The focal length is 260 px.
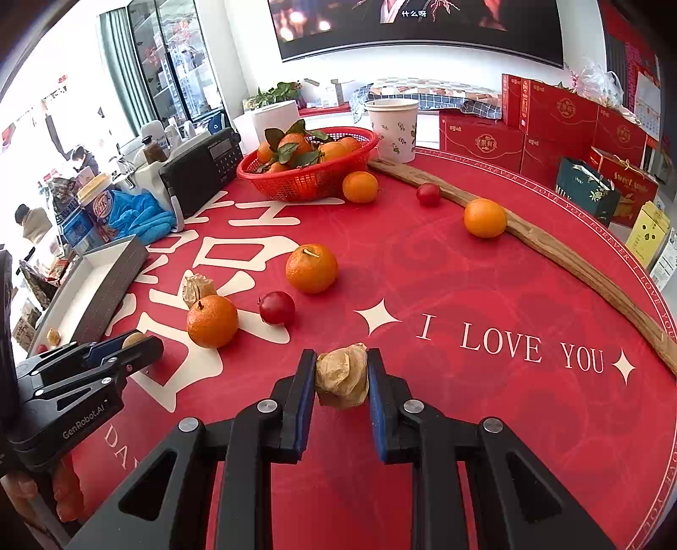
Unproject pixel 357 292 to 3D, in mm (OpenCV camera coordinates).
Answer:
(11, 2, 177)

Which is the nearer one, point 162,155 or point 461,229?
point 461,229

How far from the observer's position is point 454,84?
107.5cm

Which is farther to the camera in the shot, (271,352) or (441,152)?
(441,152)

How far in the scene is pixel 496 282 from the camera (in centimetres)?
16.1

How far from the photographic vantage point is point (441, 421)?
68 mm

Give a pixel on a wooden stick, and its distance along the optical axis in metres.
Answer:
(550, 250), 0.161 metres

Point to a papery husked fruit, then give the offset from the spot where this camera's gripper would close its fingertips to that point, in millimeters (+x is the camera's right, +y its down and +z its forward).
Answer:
[341,376], offset (-1, -1, -26)

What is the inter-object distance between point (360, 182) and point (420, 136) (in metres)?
1.346

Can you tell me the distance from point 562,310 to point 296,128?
300 millimetres

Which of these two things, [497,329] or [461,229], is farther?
[461,229]

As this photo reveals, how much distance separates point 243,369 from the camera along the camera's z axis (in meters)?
0.150

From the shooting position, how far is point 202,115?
1571 mm

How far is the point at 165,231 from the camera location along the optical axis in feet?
0.958

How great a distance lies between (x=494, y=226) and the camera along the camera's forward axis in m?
0.174

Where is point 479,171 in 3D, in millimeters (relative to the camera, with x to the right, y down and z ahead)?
(176, -151, 276)

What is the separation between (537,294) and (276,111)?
401 millimetres

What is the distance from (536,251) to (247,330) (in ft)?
0.773

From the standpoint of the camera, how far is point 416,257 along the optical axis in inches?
7.50
